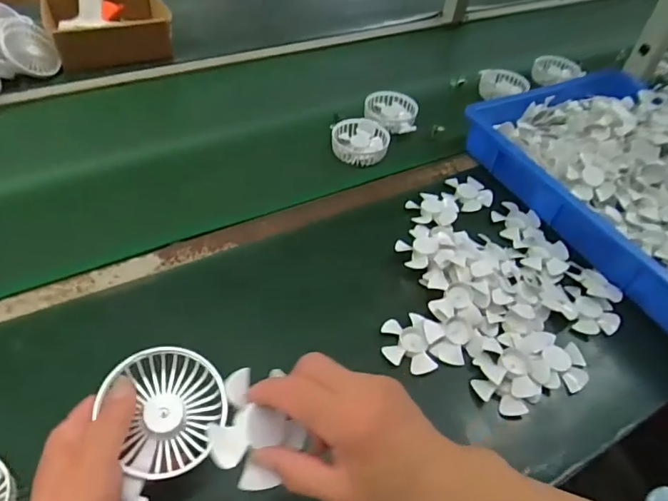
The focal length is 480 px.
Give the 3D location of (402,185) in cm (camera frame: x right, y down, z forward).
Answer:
(10.0, -9.4, 69.5)

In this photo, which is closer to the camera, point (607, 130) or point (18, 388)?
point (18, 388)

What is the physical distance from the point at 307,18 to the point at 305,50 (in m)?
0.254

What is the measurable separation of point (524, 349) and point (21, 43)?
2.966 feet

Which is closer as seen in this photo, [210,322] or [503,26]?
[210,322]

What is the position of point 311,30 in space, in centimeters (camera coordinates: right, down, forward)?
(-5.4, -53.2, 114.9)

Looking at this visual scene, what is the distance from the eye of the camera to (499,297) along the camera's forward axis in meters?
0.554

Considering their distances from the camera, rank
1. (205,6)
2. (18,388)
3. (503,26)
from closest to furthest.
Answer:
1. (18,388)
2. (205,6)
3. (503,26)

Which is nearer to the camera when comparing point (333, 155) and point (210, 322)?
point (210, 322)

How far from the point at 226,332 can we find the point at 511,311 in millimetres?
330

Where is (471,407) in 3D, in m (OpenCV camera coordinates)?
(0.141, 0.162, 0.489)

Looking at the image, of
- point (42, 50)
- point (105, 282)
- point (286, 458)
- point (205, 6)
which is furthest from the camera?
point (205, 6)

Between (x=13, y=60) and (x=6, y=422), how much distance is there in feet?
2.103

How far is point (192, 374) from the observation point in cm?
38.2

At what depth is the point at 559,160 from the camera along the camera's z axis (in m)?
0.701

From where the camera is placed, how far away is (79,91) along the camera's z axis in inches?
32.59

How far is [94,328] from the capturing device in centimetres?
50.2

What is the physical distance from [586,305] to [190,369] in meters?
0.466

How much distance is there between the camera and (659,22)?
827 millimetres

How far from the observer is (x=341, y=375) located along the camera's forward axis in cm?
28.7

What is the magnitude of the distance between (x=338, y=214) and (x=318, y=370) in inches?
14.50

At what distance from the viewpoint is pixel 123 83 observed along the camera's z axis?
849 millimetres

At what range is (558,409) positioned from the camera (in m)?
0.493
